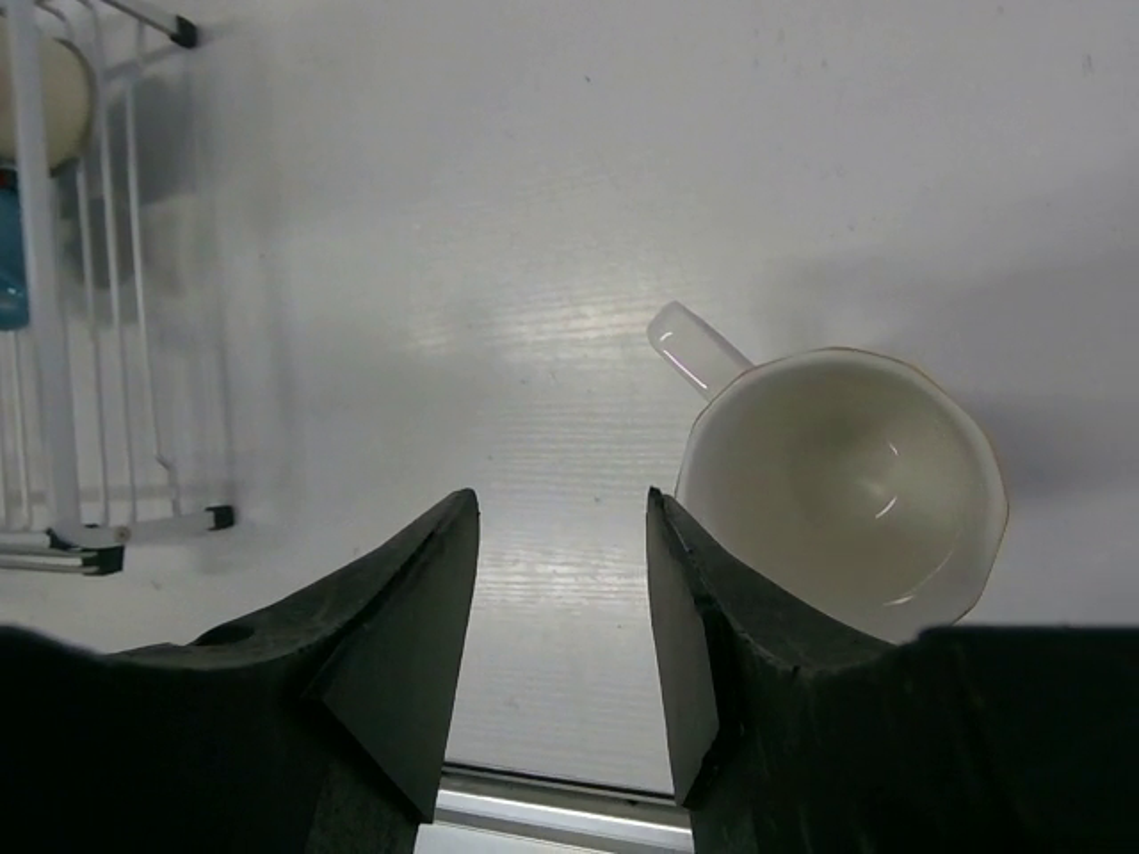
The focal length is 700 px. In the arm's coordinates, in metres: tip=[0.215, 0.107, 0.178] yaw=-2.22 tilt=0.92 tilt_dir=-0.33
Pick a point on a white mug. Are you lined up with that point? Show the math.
White mug: at (832, 467)
Going straight down, the gripper lands at: (727, 457)
Error right in the picture ~ 0.046 m
Error up in the picture ~ -0.001 m
Picture right, in the arm's axes = (cos(yaw), sin(yaw)) = (cos(-2.22), sin(-2.22)) = (-0.605, -0.797)
Picture up, in the arm's axes = (-sin(yaw), cos(yaw)) = (0.797, -0.605)
Move = error right * picture right + error up * picture up = 0.046 * (-0.605, -0.797) + (-0.001) * (0.797, -0.605) = (-0.029, -0.036) m
Target = tip + move = (0.215, 0.107) + (-0.029, -0.036) = (0.186, 0.071) m
Length of the move = sqrt((-0.029)**2 + (-0.036)**2) = 0.046 m
Lined up (within 0.02 m)? 0.046 >= 0.02, so no
